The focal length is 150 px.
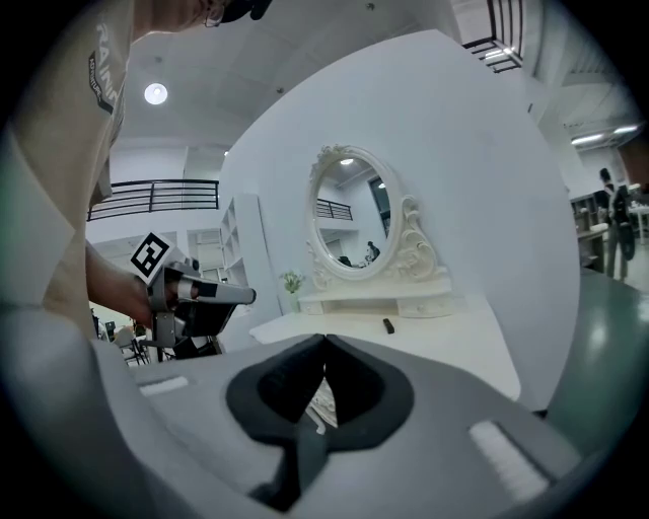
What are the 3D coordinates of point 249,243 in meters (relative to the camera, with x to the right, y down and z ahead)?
(-0.728, -0.146, 1.373)

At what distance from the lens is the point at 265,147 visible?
4.352 feet

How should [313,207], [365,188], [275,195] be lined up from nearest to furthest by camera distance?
1. [365,188]
2. [313,207]
3. [275,195]

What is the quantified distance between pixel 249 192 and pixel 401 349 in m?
2.069

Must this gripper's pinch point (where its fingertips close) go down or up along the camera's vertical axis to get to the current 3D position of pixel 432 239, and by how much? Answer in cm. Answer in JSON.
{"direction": "up", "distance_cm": 12.6}

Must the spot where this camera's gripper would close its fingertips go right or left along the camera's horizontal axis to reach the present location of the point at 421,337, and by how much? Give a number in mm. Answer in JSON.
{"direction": "right", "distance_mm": 262}

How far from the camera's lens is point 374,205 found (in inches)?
26.02

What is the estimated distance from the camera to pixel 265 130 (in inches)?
51.28

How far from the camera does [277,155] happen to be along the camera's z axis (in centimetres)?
116.8

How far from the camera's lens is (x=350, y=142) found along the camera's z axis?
2.194 ft

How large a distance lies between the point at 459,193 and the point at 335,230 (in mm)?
607

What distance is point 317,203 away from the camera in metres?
0.894

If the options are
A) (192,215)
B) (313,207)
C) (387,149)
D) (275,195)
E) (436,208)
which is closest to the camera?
(436,208)

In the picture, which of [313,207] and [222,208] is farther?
[222,208]

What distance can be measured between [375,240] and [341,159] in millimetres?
466

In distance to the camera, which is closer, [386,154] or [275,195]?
[386,154]

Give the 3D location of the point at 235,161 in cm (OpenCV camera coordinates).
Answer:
(-152.1, -164.5, 210.5)

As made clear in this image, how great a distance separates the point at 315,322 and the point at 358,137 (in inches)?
36.56

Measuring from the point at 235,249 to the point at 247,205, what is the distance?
0.493m

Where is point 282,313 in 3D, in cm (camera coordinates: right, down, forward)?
(-43.3, 54.6, 144.4)

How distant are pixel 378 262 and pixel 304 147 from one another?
90.6cm

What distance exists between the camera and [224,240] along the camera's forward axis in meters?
1.846

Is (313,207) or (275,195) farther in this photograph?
(275,195)

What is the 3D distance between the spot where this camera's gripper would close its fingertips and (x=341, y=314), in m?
0.636

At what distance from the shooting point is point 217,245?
3.848 m

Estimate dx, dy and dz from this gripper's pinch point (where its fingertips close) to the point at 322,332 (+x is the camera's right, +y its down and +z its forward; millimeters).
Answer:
(-4, 230, 444)

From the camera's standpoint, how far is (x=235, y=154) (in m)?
2.117
